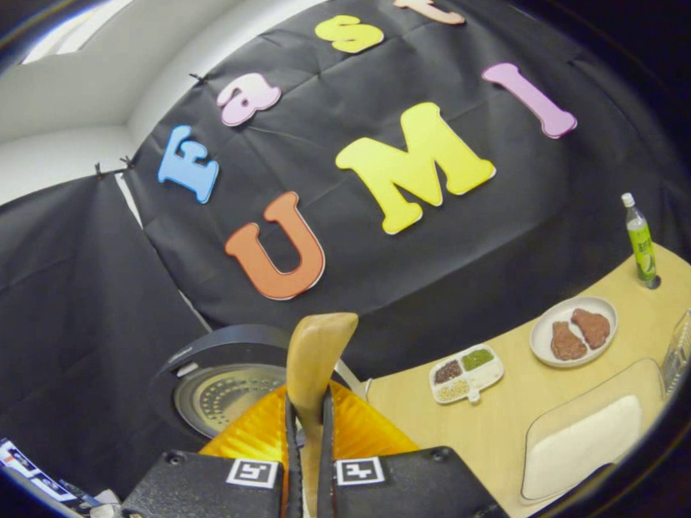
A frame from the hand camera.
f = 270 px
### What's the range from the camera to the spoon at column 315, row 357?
109 mm.

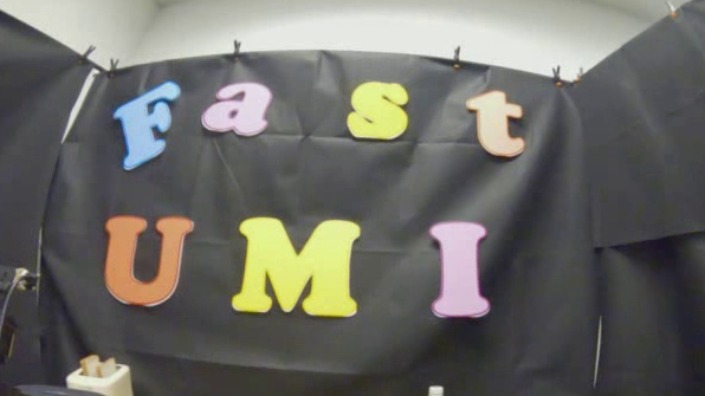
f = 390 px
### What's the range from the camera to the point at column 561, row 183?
1138 mm.

